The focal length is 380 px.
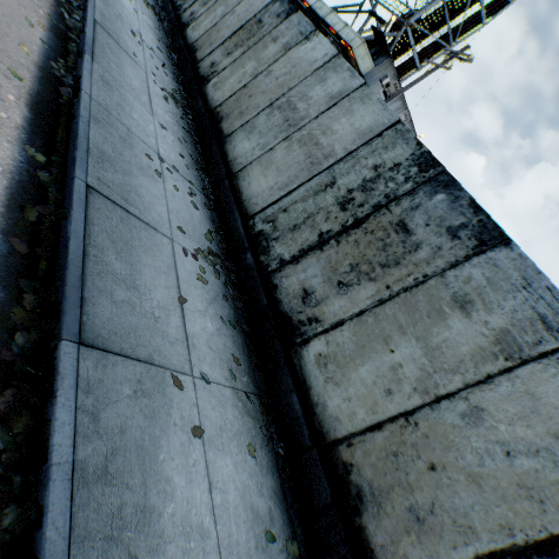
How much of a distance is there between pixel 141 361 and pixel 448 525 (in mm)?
3153

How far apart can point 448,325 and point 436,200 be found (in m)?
1.65

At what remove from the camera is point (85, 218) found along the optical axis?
351 cm

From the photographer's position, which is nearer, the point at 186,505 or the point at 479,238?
the point at 186,505

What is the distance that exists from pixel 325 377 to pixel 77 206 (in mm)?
3424

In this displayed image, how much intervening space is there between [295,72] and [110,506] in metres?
7.69

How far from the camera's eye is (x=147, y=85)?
23.3 ft

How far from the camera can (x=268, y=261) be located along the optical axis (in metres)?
5.91

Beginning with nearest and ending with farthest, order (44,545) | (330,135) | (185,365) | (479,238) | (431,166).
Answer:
(44,545) < (185,365) < (479,238) < (431,166) < (330,135)

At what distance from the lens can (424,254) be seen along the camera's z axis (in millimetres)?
4791

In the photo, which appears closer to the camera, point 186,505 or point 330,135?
point 186,505

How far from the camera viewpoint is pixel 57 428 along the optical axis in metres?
2.36

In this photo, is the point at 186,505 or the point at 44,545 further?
the point at 186,505

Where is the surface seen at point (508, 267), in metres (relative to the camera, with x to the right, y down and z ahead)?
(2.48, -0.16, 4.30)

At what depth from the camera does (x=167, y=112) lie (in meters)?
7.35

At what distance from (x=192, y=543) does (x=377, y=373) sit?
2.55 metres

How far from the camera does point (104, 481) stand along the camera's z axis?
2.49m

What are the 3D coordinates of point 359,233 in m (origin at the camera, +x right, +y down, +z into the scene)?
(1.11, -0.67, 5.33)

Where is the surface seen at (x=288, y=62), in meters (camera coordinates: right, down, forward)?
(0.20, -4.64, 7.66)

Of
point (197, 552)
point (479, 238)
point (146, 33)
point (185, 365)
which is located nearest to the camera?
point (197, 552)

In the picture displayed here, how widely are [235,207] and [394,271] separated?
311 centimetres

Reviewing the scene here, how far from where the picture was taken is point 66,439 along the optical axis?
2.38 m

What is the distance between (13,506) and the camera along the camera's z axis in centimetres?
213
